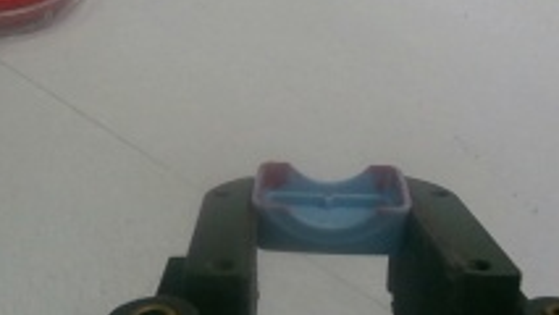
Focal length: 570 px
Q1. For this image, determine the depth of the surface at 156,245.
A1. Approximately 16.6 centimeters

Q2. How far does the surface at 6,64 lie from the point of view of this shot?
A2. Approximately 21.3 centimeters

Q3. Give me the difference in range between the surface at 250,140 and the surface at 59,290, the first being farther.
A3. Approximately 5.3 centimeters

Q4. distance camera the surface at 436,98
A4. Approximately 23.9 centimeters

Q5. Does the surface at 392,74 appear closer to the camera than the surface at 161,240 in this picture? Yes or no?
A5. No

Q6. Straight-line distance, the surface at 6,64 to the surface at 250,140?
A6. Approximately 9.6 centimeters

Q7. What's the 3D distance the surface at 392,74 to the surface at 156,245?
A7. Approximately 13.2 centimeters

